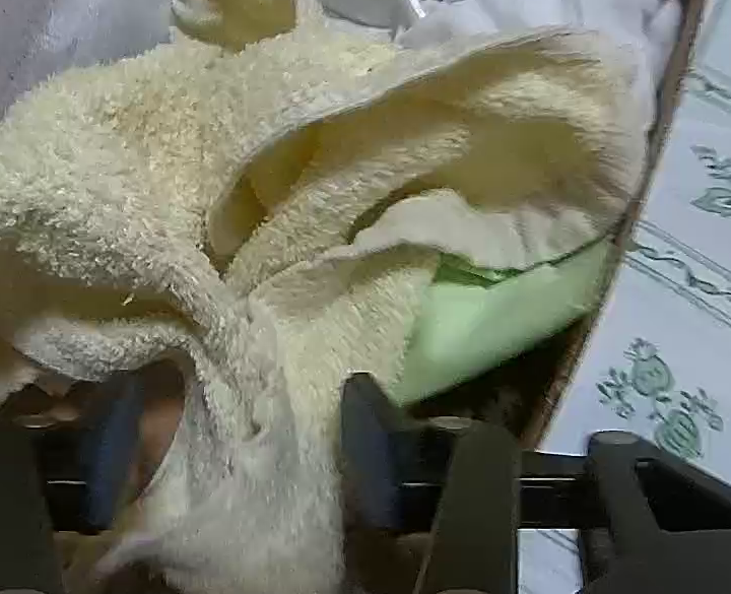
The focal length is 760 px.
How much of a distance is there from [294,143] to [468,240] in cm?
4.8

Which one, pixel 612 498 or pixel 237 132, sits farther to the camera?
pixel 237 132

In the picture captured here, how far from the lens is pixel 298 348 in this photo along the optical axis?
0.17 meters

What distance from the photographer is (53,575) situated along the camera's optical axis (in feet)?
0.22

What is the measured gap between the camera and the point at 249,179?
0.520ft

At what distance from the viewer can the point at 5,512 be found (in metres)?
0.07

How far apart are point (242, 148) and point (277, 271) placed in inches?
1.27

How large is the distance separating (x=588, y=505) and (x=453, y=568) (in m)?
0.03

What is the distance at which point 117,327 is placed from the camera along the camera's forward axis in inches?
6.30

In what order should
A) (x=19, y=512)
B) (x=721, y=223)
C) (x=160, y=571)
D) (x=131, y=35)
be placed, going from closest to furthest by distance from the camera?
1. (x=19, y=512)
2. (x=160, y=571)
3. (x=131, y=35)
4. (x=721, y=223)

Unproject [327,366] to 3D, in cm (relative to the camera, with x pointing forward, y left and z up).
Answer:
(16.9, 0.8, -1.5)

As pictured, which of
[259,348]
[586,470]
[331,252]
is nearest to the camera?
[586,470]

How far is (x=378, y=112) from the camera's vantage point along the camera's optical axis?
158 millimetres

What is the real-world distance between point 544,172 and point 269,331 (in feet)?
0.23

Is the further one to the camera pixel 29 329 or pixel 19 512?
pixel 29 329

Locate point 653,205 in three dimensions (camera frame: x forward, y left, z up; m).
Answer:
(0.244, -0.099, 0.028)

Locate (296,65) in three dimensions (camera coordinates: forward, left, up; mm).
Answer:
(153, 14, 48)

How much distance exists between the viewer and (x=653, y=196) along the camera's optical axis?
24.6 cm

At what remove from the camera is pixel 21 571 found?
0.07 meters

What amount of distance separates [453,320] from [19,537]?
123mm

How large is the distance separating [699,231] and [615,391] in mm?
68

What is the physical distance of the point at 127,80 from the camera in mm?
150

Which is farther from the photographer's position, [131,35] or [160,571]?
[131,35]
